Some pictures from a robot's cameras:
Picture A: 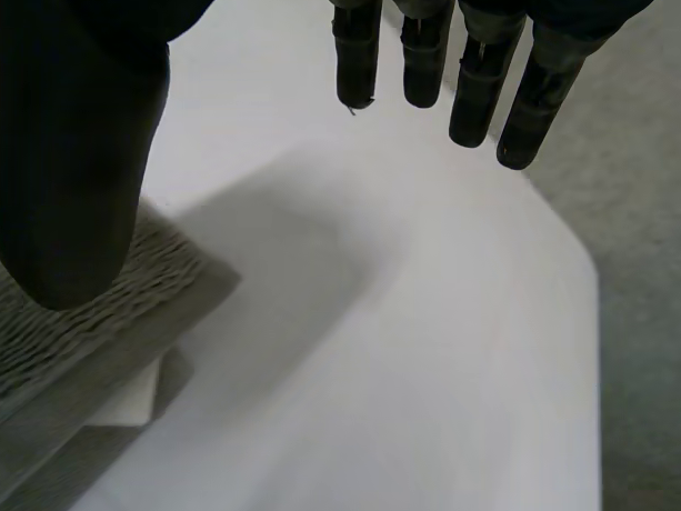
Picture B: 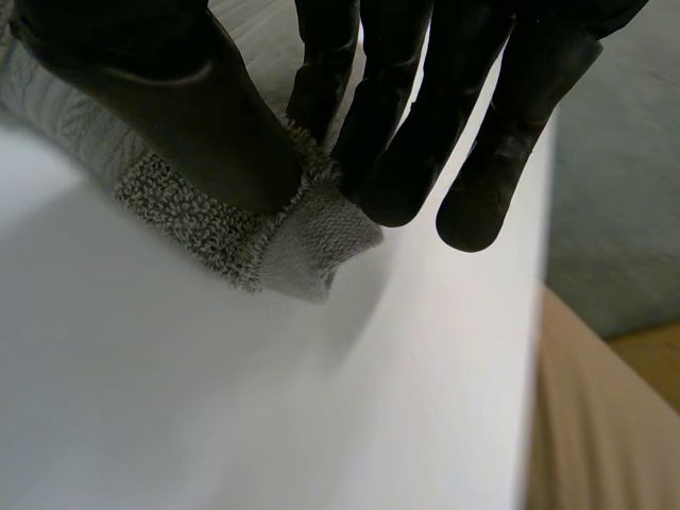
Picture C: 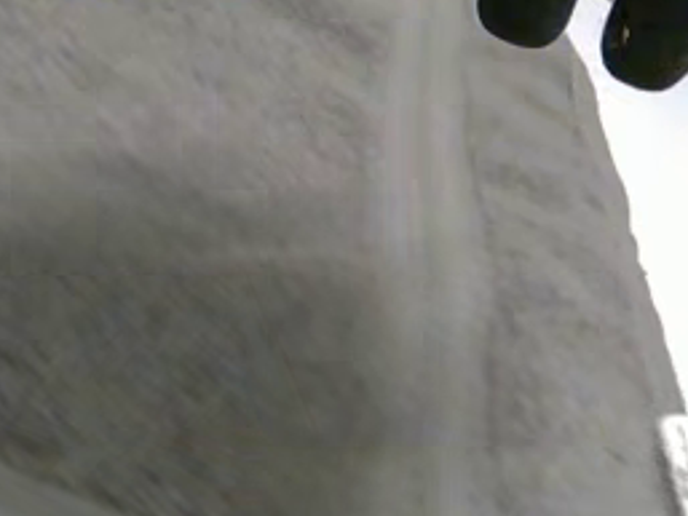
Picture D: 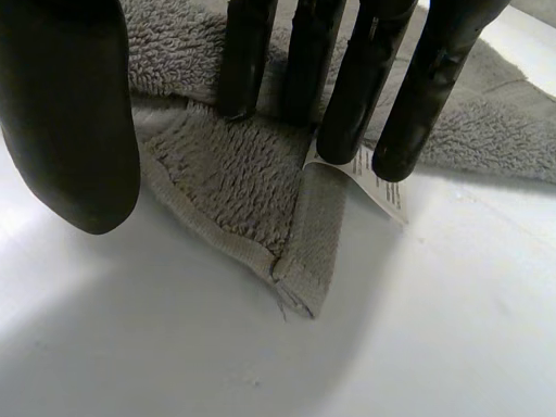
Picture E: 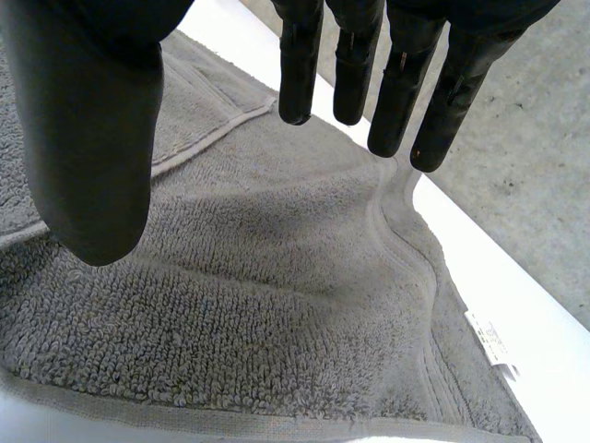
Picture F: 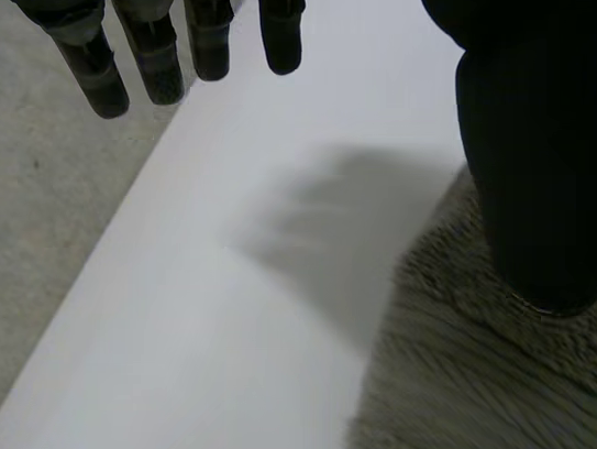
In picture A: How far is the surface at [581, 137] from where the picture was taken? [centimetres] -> 51.6
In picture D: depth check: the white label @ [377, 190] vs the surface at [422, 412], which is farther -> white label @ [377, 190]
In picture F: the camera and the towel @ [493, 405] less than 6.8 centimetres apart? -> no
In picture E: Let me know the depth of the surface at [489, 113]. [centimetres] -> 56.1
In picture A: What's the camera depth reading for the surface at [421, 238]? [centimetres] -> 32.7
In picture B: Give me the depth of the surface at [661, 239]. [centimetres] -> 73.8
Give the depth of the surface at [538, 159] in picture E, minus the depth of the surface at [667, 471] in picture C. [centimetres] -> 25.6
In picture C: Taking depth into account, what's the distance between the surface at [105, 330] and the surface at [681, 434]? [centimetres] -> 16.8
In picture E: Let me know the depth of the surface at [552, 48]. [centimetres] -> 50.4
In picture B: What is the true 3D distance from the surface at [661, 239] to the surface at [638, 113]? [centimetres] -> 25.0
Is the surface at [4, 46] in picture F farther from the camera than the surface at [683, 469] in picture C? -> yes
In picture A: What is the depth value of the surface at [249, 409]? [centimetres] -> 18.4
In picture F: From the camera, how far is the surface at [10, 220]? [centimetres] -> 47.1
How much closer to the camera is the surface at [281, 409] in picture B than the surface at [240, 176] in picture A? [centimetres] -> 8.5
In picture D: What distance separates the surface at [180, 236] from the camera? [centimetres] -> 11.9
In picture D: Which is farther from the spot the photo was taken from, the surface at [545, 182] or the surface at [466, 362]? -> surface at [545, 182]
